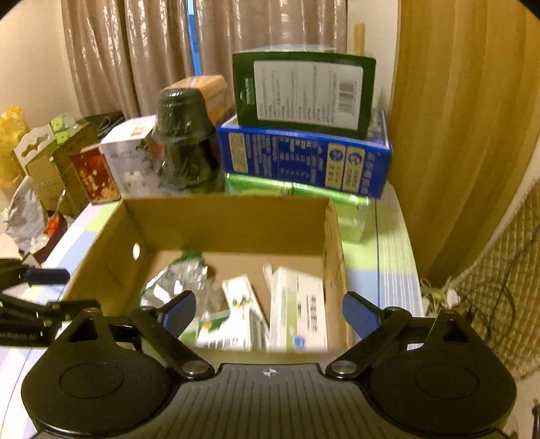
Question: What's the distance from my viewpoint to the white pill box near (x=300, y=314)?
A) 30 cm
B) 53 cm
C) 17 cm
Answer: A

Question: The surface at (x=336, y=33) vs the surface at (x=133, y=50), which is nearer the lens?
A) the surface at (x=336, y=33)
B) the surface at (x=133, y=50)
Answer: A

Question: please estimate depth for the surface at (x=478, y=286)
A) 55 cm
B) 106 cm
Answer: A

